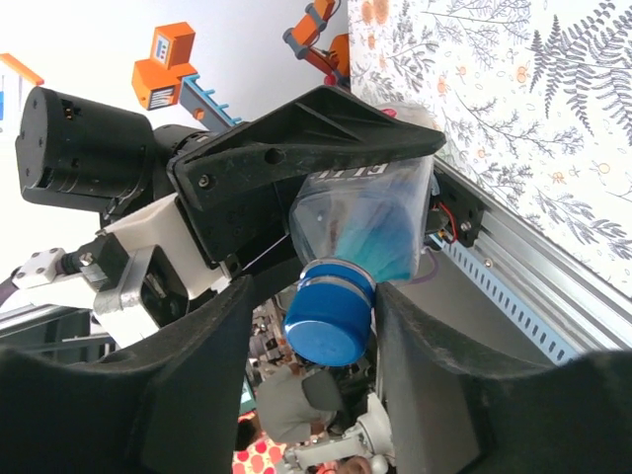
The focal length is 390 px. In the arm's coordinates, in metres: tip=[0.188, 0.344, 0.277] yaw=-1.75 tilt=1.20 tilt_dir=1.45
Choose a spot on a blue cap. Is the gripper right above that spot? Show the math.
Blue cap: at (331, 318)
Where the gripper would land: (392, 259)
Gap right in the image ≈ 0.022 m (as if seen from straight overhead; perspective puts the point's pixel left of the landing spot)
Gap up in the image ≈ 0.016 m (as if seen from straight overhead; perspective puts the point's pixel below the landing spot)
Image right, in the arm's axes = (cos(yaw), sin(yaw)) = (cos(-1.75), sin(-1.75)) = (-0.178, -0.984)
Image up, in the arm's axes = (-sin(yaw), cos(yaw)) = (0.984, -0.178)
Move = gap right × image right + gap up × image up = 0.022 × (-0.178, -0.984) + 0.016 × (0.984, -0.178) = (0.012, -0.024) m
New position = tip + move = (0.188, 0.344) + (0.012, -0.024) = (0.200, 0.320) m
Length of the move = √(0.012² + (-0.024)²) = 0.027 m
Lined up (within 0.02 m)? 0.027 ≥ 0.02, so no
